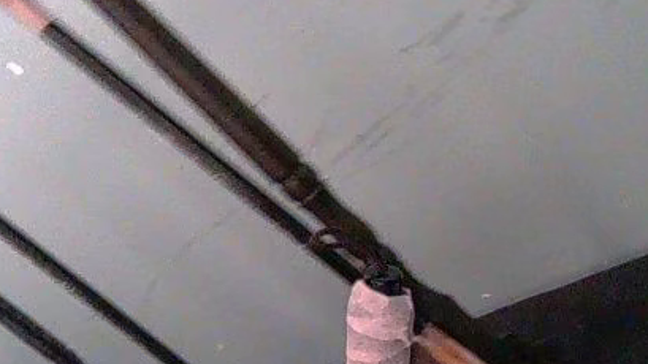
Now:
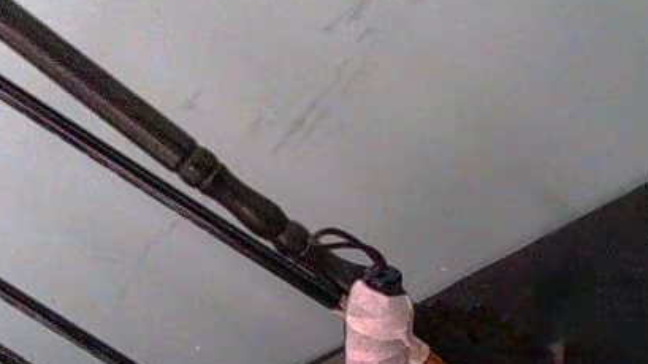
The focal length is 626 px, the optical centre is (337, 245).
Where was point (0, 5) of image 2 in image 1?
[131, 4]
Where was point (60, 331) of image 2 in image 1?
[119, 323]
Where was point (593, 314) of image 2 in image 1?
[646, 359]
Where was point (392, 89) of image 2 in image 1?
[462, 114]
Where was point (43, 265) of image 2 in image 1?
[78, 248]
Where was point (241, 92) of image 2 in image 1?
[309, 102]
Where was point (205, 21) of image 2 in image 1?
[284, 28]
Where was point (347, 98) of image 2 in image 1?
[416, 119]
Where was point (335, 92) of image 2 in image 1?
[404, 111]
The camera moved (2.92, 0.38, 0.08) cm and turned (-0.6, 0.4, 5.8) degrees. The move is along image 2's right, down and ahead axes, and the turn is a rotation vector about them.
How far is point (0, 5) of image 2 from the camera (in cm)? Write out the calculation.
Match in image 1: (131, 4)
Lens distortion: small
Without the rotation = (131, 4) rotated by (0.6, -0.4, -5.8) degrees = (102, 18)
Disparity in x = 102 - 0 = 102 px
Pixels from centre = 102 - 337 = -235 px
Depth = (focal length · move right - pixels from centre · move ahead) / disparity = (626 · 2.92 - (-235) · 0.08) / 102 = (1827.92 - (-18.8)) / 102 = 1846.72 / 102 = 18.1 cm
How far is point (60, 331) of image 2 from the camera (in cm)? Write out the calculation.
Match in image 1: (119, 323)
Lens distortion: small
Without the rotation = (119, 323) rotated by (0.6, -0.4, -5.8) degrees = (123, 338)
Disparity in x = 123 - 60 = 63 px
Pixels from centre = 123 - 337 = -214 px
Depth = (focal length · move right - pixels from centre · move ahead) / disparity = (626 · 2.92 - (-214) · 0.08) / 63 = (1827.92 - (-17.12)) / 63 = 1845.04 / 63 = 29.3 cm
